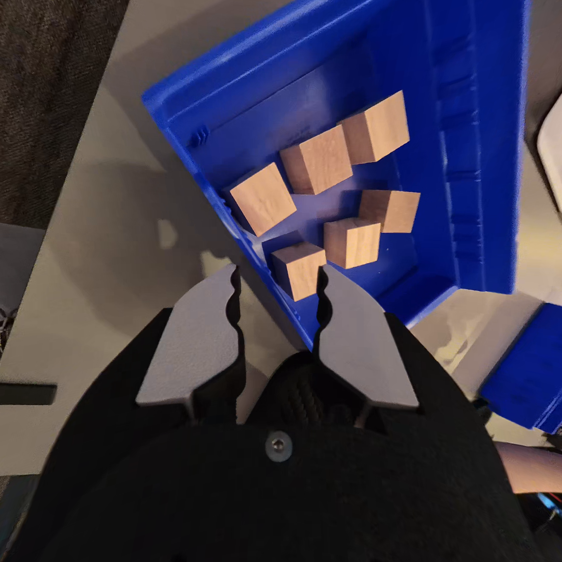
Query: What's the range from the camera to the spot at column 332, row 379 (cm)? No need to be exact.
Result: Looks like 7 cm.
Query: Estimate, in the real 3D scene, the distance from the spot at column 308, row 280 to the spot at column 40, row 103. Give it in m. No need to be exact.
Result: approx 0.90 m
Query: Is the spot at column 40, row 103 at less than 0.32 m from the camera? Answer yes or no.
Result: No
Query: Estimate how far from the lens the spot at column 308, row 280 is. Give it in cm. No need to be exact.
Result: Maybe 21 cm.
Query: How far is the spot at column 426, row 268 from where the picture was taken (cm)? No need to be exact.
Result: Estimated at 32 cm.
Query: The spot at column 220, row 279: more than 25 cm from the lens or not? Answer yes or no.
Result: No
